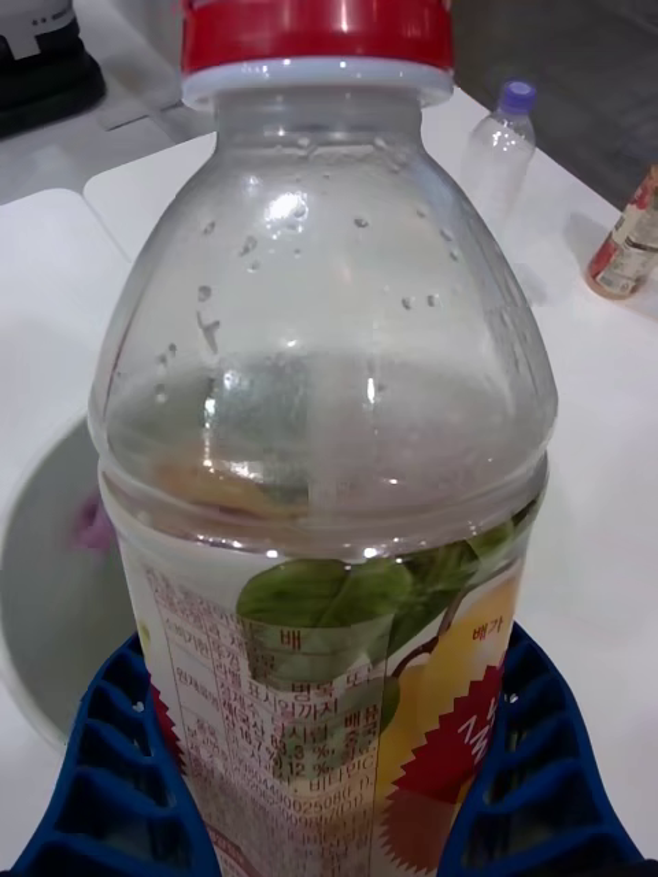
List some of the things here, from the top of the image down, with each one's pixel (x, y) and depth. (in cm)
- black and white device: [47, 74], 182.7 cm
- clear bottle with purple cap: [499, 151], 53.0 cm
- bottle with red label: [623, 265], 61.5 cm
- white bowl: [65, 607], 27.8 cm

